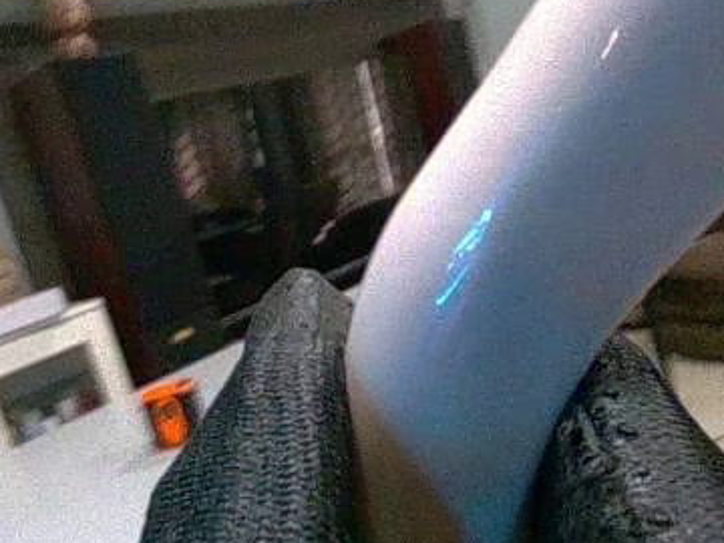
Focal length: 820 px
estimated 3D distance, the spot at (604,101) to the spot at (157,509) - 2 inches.
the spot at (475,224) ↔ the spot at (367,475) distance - 1 inch.
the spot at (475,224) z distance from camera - 3 inches.
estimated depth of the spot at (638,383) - 3 inches.
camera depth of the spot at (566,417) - 3 inches.
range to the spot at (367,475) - 3 inches.
